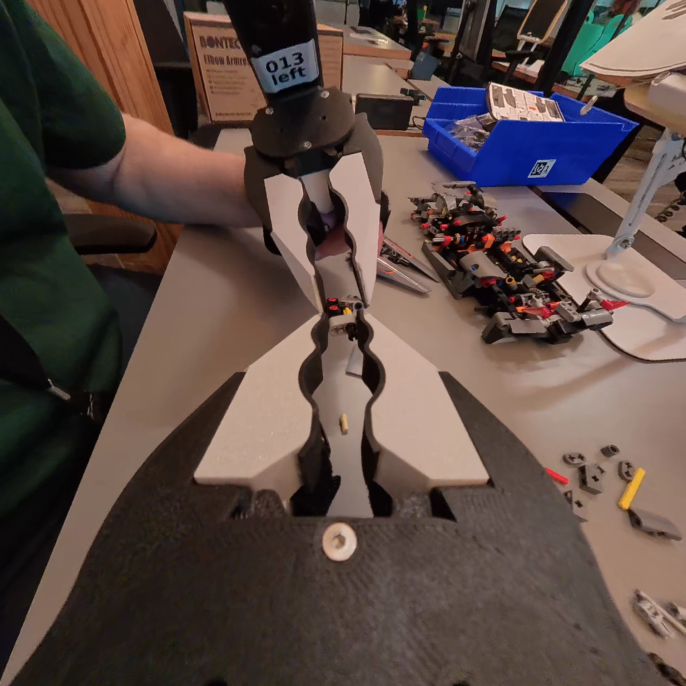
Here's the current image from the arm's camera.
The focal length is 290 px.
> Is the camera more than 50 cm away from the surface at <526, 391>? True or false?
false
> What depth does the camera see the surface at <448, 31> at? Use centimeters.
469.3
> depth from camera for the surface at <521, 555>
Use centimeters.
5.1
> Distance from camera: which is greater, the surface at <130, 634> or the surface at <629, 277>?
surface at <629, 277>
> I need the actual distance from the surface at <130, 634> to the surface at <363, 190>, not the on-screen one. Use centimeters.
20.4
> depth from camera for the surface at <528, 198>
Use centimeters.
51.1
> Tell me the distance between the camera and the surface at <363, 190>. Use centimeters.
18.4
